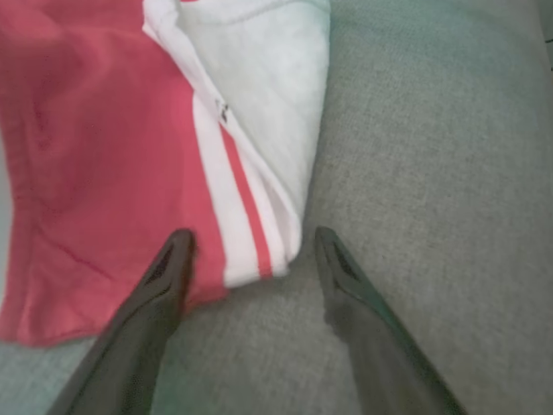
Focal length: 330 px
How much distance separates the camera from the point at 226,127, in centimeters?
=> 9.8 cm
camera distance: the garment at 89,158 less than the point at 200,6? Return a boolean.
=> True
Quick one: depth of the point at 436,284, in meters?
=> 0.087 m
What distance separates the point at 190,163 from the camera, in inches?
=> 3.9 in
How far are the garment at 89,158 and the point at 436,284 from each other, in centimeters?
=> 10.0 cm
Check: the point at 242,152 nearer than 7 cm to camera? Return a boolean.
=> False
